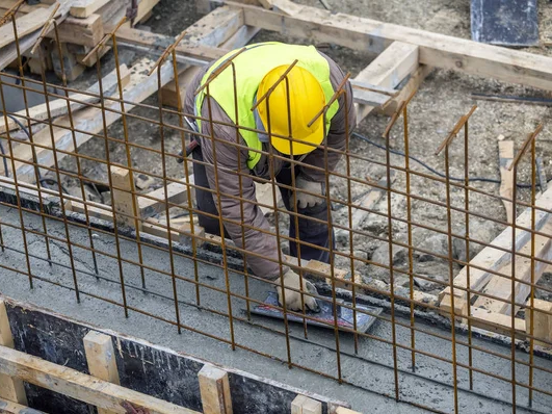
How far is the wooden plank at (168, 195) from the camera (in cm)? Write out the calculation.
Opposite edges: (139, 209), (187, 189)
Physical size: about 31.4 cm
Apparent size = sqrt((187 - 139)^2 + (209 - 189)^2) = 52 px
Focal length: about 2120 px
Depth = focal length * physical size / apparent size = 2120 * 31.4 / 52 = 1280.2 cm
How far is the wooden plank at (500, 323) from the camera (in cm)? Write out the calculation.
Opposite edges: (469, 316), (526, 330)
Physical size: about 25.5 cm
Apparent size = sqrt((526 - 469)^2 + (330 - 316)^2) = 59 px
Depth = focal length * physical size / apparent size = 2120 * 25.5 / 59 = 916.3 cm
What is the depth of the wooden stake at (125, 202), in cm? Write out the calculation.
Opposite edges: (120, 167), (128, 228)
Physical size: about 29.8 cm
Apparent size = sqrt((128 - 120)^2 + (228 - 167)^2) = 62 px
Depth = focal length * physical size / apparent size = 2120 * 29.8 / 62 = 1019.0 cm
